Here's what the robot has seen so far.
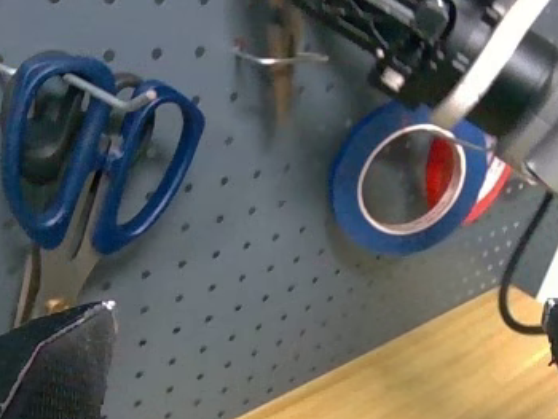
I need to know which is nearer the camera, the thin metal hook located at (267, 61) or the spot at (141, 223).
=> the spot at (141, 223)
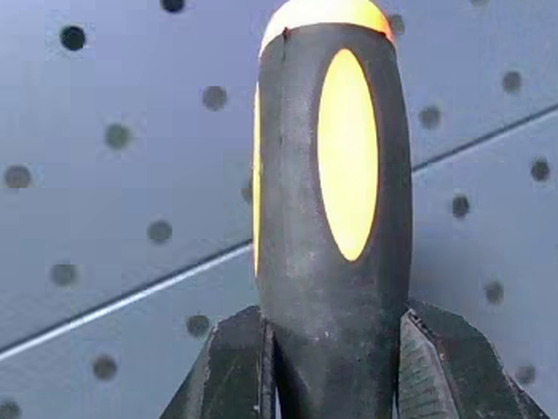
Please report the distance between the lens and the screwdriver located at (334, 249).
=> 9.1 cm
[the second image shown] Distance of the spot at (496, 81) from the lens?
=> 19.1 cm
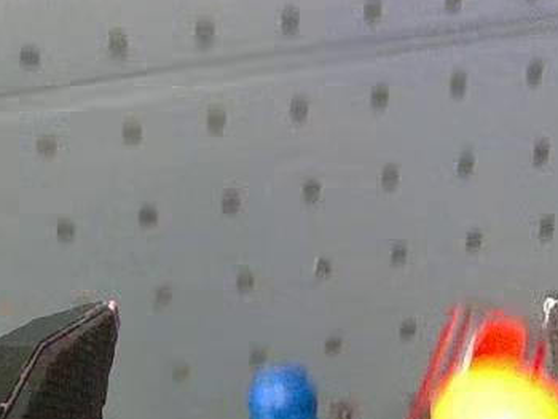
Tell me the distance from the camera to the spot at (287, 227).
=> 20.9 cm
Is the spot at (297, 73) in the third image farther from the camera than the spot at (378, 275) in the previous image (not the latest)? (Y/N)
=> Y
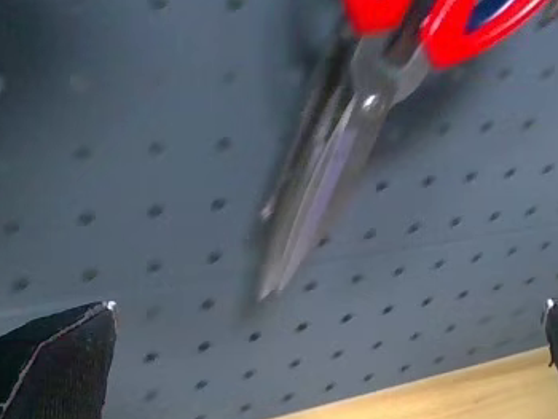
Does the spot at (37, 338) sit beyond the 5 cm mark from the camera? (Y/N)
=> Y
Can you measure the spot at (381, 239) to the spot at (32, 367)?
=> 22.1 cm
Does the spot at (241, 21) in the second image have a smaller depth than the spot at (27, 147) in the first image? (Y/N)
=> Y
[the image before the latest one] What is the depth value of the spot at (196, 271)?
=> 20.7 cm
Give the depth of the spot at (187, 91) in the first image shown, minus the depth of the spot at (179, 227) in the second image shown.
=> 15.2 cm
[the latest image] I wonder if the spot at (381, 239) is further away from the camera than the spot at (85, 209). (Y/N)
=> Y
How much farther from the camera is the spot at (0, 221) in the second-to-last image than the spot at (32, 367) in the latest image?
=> 12.5 cm
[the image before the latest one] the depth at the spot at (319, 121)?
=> 20.7 cm
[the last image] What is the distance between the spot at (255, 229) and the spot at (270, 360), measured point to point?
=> 8.4 cm
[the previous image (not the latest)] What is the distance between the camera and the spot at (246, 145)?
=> 20.5 cm
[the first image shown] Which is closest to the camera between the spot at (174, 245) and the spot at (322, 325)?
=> the spot at (174, 245)
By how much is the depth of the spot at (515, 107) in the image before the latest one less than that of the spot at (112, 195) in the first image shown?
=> 5.6 cm
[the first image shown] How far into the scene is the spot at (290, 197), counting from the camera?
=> 41.5 cm
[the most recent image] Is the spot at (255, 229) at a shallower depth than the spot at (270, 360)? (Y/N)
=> Y
